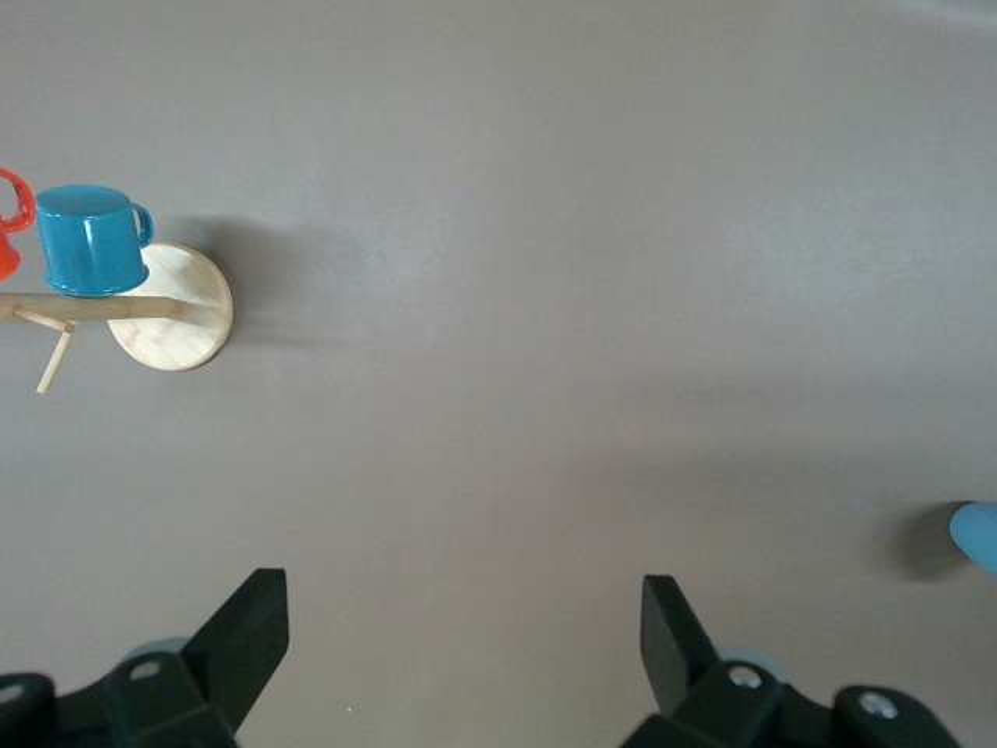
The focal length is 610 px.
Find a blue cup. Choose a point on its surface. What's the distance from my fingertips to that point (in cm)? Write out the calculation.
Where the fingertips would meet: pixel (465, 609), depth ~ 16.4 cm
Blue cup: pixel (95, 240), depth ~ 47.2 cm
Ahead = object depth - fingertip depth = 47.2 - 16.4 = 30.8 cm
Right of the fingertips ~ -31.1 cm
Down from the fingertips ~ -17.3 cm
Distance = sqrt(ahead**2 + right**2 + down**2) = sqrt(30.8**2 + (-31.1)**2 + (-17.3)**2) = 47.1 cm
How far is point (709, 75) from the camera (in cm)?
58.5
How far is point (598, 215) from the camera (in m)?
0.60
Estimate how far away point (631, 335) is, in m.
0.62
